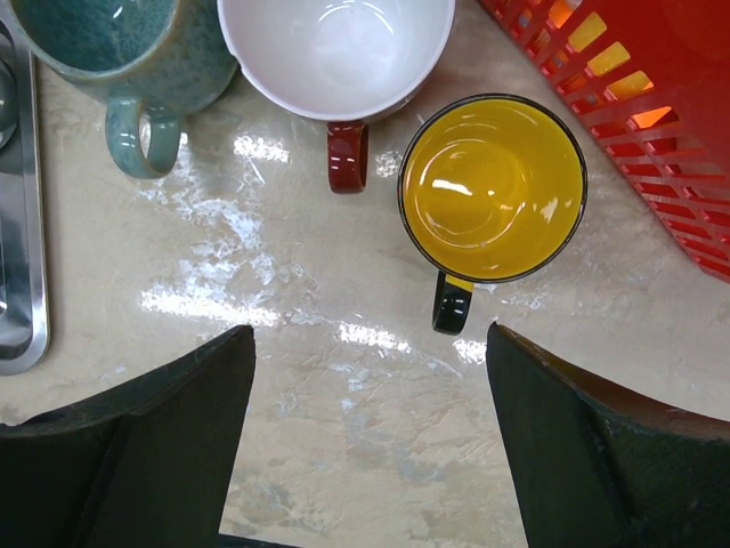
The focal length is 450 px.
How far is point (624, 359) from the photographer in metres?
0.31

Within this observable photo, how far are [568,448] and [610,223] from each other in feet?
0.82

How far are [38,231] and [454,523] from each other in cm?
36.5

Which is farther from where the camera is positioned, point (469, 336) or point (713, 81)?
point (469, 336)

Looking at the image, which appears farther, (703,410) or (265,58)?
(703,410)

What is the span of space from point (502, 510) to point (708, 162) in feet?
0.87

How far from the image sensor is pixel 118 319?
0.33 meters

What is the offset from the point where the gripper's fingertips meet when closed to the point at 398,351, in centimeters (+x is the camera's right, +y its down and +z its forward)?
(1.9, 3.1, 16.6)

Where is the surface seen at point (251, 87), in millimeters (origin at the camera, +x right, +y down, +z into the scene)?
(-81, -128, 294)

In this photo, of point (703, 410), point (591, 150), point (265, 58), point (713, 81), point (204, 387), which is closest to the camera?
point (204, 387)

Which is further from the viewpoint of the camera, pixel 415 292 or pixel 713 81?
pixel 415 292

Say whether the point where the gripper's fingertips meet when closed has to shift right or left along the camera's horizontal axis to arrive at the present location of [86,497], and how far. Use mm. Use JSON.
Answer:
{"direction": "left", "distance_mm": 40}

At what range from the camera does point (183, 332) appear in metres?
0.32

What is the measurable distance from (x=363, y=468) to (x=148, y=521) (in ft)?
0.89

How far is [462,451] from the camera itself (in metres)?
0.32

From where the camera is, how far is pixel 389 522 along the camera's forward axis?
1.104ft

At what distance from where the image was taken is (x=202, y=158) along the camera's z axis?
0.30m

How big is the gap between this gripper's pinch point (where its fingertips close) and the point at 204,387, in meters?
0.06

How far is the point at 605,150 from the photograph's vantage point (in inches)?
10.72

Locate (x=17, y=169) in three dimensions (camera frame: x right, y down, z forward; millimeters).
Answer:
(-249, -78, 309)

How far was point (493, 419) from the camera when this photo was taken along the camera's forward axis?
0.32 meters

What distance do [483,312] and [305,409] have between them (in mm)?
145

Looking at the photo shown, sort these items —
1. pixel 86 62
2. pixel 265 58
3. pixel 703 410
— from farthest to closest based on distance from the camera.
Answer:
pixel 703 410 > pixel 86 62 > pixel 265 58

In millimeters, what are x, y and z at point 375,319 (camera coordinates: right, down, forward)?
(1, 26, 313)

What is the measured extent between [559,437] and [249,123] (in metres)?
0.28

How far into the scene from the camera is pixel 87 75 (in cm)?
21.4

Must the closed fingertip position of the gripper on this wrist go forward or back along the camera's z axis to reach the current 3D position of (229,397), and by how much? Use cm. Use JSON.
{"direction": "back", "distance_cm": 2.8}
